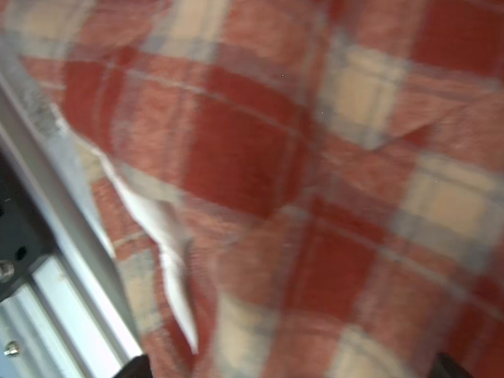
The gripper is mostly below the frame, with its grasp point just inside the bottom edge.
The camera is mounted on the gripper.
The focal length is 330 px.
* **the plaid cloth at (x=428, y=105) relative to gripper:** 56 mm right / 57 mm up / 69 mm forward
